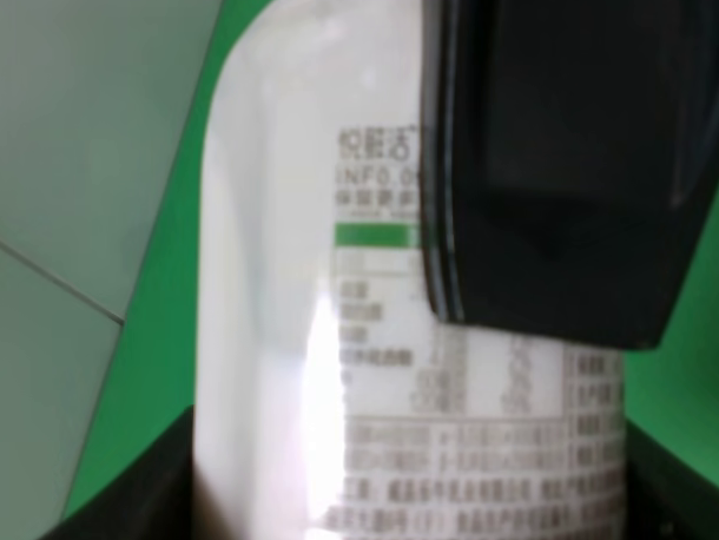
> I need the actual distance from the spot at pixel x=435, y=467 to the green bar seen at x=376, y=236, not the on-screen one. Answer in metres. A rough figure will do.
0.02 metres
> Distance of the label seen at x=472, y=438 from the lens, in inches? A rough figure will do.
3 inches
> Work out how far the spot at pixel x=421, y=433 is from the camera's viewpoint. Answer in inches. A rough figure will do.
3 inches
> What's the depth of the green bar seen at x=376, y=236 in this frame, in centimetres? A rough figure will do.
7 centimetres
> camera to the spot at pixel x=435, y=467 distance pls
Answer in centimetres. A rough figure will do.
7 centimetres
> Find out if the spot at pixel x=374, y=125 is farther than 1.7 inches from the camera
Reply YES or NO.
YES
